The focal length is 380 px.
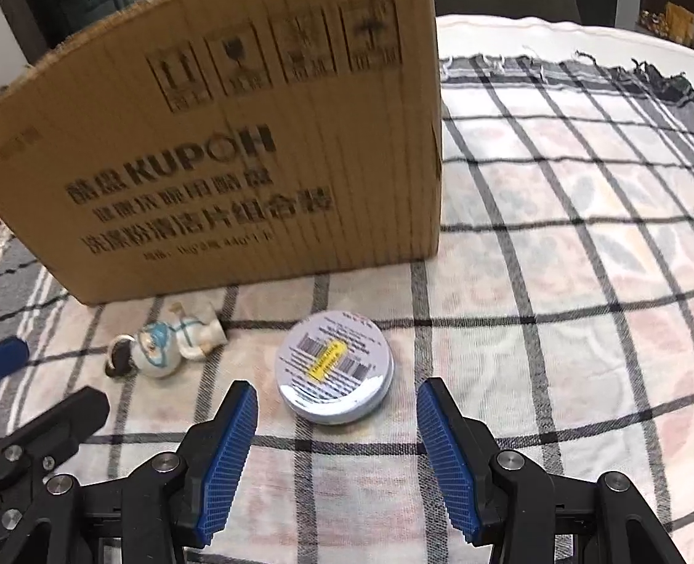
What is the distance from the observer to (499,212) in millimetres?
210

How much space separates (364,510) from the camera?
0.432ft

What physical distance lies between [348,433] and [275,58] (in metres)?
0.146

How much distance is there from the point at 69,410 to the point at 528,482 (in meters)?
0.141

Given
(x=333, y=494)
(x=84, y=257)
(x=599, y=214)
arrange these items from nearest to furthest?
(x=333, y=494)
(x=84, y=257)
(x=599, y=214)

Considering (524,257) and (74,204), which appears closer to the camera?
(74,204)

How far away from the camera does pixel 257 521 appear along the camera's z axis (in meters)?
0.134

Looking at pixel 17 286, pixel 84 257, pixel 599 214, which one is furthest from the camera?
pixel 17 286

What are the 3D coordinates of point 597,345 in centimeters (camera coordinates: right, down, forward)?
(12.2, 3.0, 15.3)

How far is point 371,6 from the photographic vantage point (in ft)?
0.302

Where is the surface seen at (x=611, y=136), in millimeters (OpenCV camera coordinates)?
(221, -122, 243)

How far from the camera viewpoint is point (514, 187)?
221 millimetres

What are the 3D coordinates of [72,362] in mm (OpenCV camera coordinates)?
(-178, 52, 196)

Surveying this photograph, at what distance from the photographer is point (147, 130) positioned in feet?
0.396

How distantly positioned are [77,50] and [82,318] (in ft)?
0.621

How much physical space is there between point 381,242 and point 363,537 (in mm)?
132

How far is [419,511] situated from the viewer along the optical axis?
0.420 feet

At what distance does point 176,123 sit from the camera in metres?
0.120

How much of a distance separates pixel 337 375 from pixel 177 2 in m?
0.147

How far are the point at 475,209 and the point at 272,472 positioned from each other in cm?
17.9

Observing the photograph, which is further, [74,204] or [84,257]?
[84,257]

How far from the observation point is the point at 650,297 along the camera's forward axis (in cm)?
16.0
